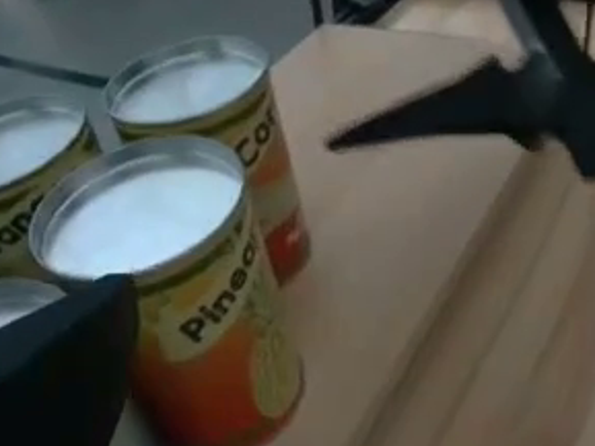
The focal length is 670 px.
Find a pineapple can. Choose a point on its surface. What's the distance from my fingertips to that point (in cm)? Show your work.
Where the fingertips would meet: at (389, 316), depth ≈ 11.0 cm
Pineapple can: at (180, 268), depth ≈ 18.6 cm
Forward = object depth - fingertip depth = 18.6 - 11.0 = 7.6 cm
Right of the fingertips ≈ -5.1 cm
Down from the fingertips ≈ 0.0 cm
Straight-line distance = √(forward² + right² + down²) = √(7.6² + (-5.1)² + 0.0²) = 9.2 cm
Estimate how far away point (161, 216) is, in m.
0.199
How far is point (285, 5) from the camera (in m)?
2.710
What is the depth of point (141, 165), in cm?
22.4
